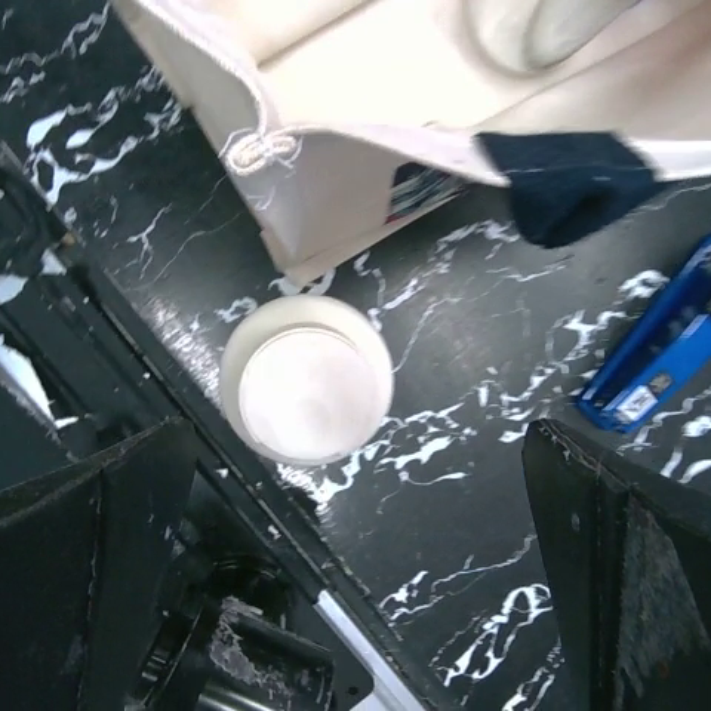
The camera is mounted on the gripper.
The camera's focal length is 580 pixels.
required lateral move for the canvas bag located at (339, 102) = Left.
